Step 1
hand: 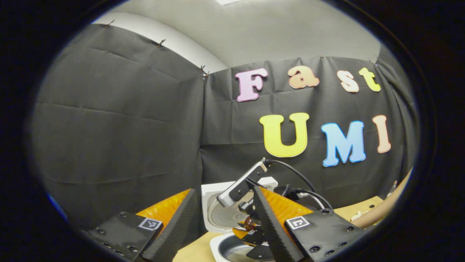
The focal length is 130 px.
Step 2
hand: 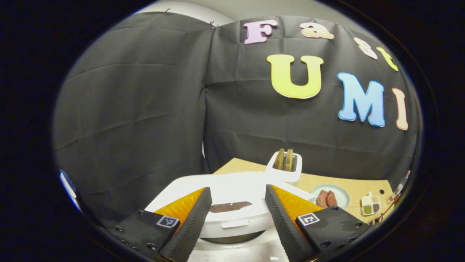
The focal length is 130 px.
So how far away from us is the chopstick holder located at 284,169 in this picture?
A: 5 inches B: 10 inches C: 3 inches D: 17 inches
D
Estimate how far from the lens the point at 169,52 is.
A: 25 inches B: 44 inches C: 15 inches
A
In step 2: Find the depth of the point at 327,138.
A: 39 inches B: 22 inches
B
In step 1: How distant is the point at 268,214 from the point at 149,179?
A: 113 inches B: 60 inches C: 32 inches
C
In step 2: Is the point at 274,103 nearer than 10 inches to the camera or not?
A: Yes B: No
B
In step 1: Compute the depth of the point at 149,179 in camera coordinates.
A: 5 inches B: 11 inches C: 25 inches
C
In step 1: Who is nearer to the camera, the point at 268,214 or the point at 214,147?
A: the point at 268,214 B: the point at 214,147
A
